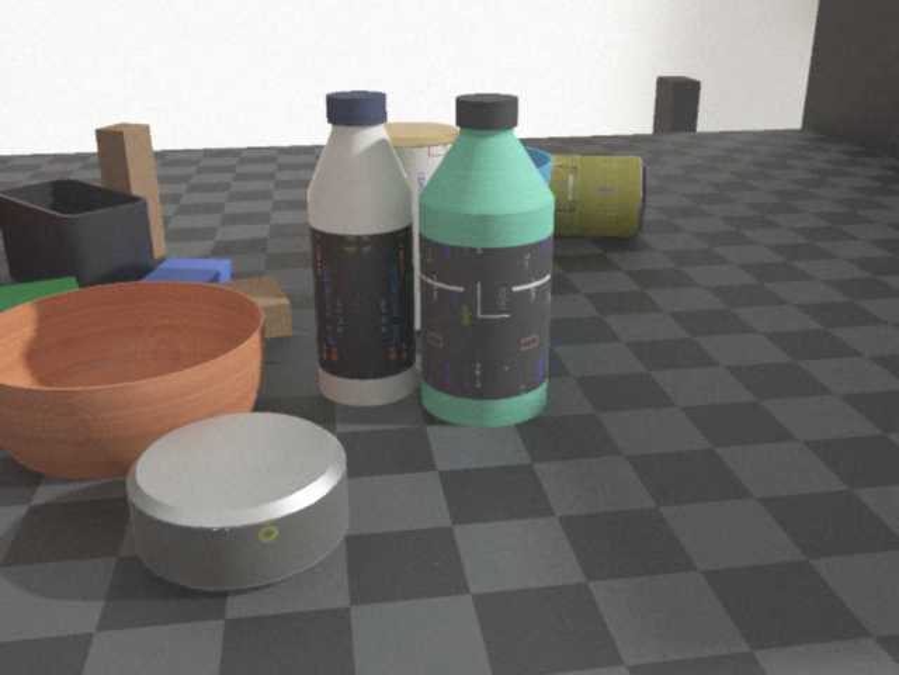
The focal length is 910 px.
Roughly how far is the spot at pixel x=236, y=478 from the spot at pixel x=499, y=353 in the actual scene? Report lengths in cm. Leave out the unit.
15.0
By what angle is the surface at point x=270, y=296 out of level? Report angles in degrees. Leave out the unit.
1
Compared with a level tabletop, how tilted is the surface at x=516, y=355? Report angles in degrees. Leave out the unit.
90
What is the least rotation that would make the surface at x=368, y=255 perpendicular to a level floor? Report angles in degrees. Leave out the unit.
0
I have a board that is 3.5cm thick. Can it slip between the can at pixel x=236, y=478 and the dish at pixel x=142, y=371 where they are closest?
No.
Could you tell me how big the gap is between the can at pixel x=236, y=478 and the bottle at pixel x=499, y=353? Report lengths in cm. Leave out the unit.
8.4
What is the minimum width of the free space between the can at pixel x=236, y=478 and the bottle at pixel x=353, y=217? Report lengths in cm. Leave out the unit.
7.6
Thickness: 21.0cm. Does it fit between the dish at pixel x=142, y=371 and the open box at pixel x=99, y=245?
No.
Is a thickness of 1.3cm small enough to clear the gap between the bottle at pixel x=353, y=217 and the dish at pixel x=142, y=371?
Yes.
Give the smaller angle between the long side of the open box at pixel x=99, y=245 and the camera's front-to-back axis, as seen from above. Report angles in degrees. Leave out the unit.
49
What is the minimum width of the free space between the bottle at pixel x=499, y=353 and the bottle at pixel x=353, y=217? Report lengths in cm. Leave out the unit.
0.6
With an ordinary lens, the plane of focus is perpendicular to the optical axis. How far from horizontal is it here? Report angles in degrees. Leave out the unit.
68
